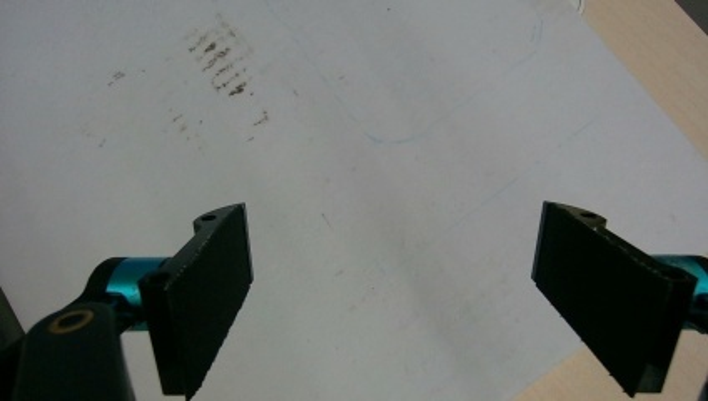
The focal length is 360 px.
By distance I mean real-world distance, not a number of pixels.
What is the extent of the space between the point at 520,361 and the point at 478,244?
88mm

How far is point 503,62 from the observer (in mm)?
294

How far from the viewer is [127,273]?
0.073 meters

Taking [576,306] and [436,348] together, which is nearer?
[576,306]

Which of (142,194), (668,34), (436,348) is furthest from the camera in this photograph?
(668,34)

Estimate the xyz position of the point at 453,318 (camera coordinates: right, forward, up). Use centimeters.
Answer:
(7.3, 26.6, -8.7)

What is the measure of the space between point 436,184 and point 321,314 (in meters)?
0.132

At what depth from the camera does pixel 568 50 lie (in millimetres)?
294

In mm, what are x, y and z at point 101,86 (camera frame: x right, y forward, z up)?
(-211, 301, 95)

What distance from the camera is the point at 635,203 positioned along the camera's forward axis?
276 millimetres

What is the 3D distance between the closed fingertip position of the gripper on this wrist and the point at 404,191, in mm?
172

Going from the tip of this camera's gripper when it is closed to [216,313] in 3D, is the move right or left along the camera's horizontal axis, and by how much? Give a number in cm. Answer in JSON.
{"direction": "left", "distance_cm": 3.9}

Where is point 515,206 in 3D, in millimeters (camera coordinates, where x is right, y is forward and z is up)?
(124, 277, -5)

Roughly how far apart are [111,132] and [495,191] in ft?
1.023

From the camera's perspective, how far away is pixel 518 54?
29.4cm

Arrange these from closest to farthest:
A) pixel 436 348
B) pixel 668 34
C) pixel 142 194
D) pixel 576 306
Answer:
pixel 576 306 → pixel 436 348 → pixel 142 194 → pixel 668 34

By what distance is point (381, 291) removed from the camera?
0.270 m

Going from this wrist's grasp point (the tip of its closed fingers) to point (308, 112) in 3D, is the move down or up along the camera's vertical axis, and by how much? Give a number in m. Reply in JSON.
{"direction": "up", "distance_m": 0.077}

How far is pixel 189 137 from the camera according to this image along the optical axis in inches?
11.50

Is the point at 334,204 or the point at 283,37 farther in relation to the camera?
the point at 283,37

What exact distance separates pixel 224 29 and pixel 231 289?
0.284 metres

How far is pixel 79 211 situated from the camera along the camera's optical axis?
28.7cm

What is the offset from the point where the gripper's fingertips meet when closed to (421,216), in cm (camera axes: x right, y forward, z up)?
(4.3, 16.5, -0.6)

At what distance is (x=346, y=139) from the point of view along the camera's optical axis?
11.33 inches

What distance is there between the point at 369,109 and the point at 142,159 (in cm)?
18.7

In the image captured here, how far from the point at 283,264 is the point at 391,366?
0.358ft

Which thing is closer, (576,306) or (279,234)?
(576,306)
